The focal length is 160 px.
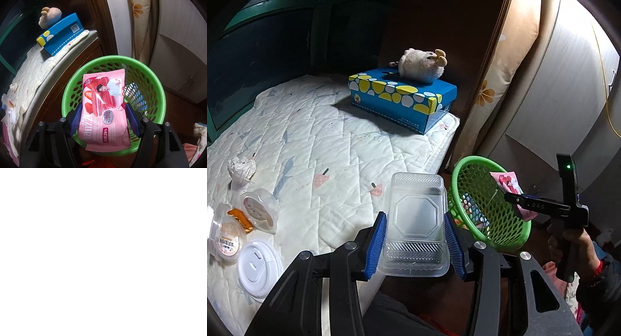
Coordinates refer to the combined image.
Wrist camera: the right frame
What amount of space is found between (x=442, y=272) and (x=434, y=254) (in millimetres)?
17

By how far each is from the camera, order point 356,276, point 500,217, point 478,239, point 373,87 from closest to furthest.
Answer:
point 356,276 → point 478,239 → point 373,87 → point 500,217

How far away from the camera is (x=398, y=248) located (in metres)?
0.116

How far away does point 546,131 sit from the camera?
1.593 feet

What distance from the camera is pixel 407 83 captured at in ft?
0.985

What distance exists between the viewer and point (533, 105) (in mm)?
458

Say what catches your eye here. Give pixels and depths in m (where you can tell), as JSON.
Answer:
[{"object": "green mesh basket", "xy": [491, 227]}, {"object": "white quilt", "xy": [323, 145], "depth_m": 0.268}, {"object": "wrapper", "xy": [504, 179], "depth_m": 0.299}, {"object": "clear plastic clamshell box", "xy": [416, 227]}, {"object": "white cup lid", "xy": [257, 269]}, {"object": "crumpled tissue", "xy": [240, 166]}]

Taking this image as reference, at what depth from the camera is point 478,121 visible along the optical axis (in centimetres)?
71.6

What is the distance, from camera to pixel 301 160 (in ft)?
0.772

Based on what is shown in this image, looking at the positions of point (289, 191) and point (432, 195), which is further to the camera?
point (289, 191)

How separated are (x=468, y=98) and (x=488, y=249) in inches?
16.42

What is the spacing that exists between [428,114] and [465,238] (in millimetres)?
244

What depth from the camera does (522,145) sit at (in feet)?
1.958

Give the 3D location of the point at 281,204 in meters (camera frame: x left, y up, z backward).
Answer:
(0.200, -0.044, -0.178)

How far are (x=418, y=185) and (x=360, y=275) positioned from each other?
3.47 inches

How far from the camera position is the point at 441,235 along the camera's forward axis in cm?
12.2

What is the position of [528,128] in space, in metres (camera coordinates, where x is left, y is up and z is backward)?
(-0.493, 0.203, -0.529)

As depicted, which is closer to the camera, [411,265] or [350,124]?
[411,265]
